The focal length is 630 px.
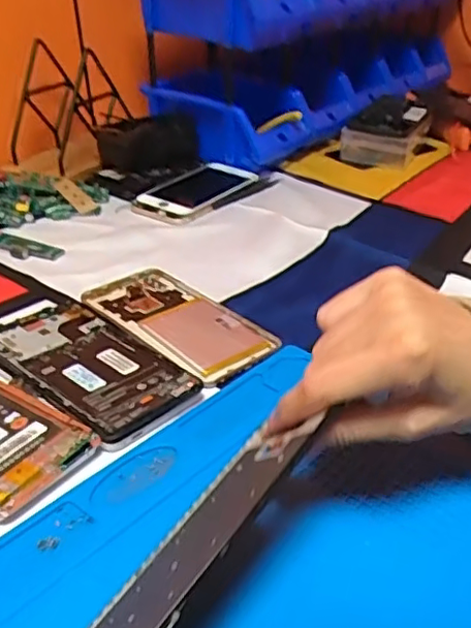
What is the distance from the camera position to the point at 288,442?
0.884ft

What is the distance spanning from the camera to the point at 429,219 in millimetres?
660

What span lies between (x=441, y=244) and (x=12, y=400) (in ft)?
1.36

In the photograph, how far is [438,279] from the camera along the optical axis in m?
0.53

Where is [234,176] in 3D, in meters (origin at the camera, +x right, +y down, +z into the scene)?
(0.002, -0.148, 0.735)

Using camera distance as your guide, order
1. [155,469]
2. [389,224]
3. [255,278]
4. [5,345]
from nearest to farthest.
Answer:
1. [155,469]
2. [5,345]
3. [255,278]
4. [389,224]

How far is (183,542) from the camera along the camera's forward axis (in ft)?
0.85

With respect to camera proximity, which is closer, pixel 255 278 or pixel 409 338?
pixel 409 338

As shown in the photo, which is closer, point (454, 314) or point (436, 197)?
point (454, 314)

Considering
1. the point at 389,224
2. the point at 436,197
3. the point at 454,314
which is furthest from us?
the point at 436,197

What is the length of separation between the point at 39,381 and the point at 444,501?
9.99 inches

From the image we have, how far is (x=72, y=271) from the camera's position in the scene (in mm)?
553

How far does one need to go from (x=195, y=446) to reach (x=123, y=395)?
5.6 cm

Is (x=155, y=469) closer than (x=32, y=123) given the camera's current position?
Yes

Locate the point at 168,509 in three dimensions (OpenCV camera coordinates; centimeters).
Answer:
(-3.5, 10.4, 32.7)

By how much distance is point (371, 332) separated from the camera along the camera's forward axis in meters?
0.26

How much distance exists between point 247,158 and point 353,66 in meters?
0.23

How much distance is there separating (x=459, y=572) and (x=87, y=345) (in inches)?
10.89

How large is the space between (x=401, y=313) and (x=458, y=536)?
13.7 centimetres

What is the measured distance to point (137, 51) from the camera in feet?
2.58

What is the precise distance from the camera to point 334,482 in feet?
1.10

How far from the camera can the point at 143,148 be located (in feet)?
2.33

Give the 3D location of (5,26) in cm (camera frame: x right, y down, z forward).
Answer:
(-25.8, -32.1, 82.0)
